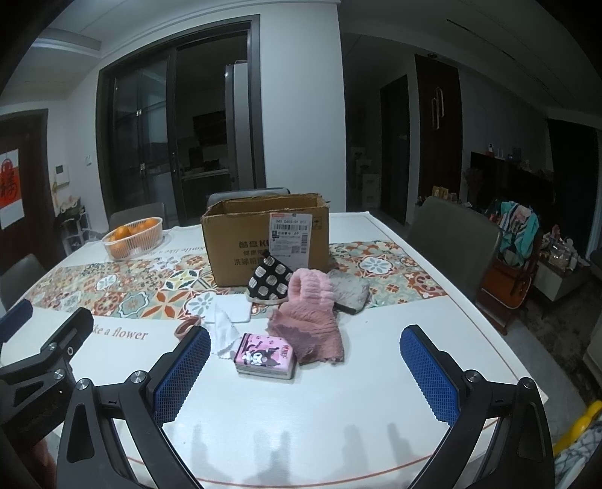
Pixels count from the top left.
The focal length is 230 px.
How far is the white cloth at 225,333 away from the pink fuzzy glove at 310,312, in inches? I'd say 5.2 inches.
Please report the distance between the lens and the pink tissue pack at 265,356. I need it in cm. I'd say 26.3 centimetres.
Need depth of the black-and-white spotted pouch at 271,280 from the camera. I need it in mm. Approximately 389 millimetres.
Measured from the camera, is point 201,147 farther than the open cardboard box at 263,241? yes
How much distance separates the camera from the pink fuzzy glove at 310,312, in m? I'd estimate 0.310 metres.
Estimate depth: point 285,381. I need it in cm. I'd say 25.7 centimetres.
